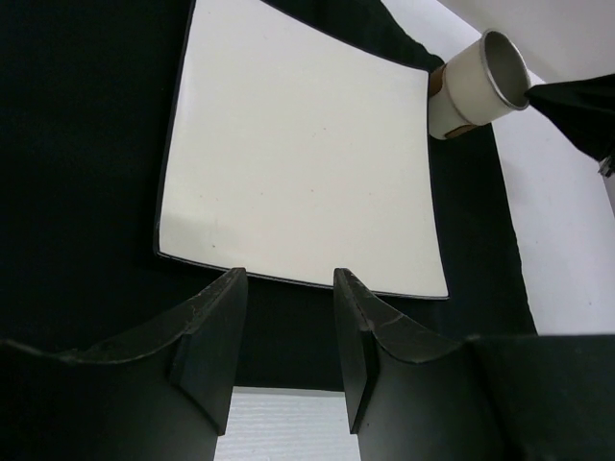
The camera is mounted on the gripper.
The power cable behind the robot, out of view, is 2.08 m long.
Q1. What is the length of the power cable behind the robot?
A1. 2.08 m

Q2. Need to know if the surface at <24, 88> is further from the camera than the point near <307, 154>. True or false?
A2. False

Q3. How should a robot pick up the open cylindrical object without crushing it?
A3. Grip it gently by its side or rim and keep it steady while lifting.

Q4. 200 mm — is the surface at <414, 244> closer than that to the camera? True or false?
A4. False

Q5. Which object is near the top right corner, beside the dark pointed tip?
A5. A pale, cup-like cylindrical container

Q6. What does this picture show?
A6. Dark gripper fingers point toward a flat, cream-coloured panel on a black surface, with a pale cylindrical container and another dark gripper tip near the upper right.

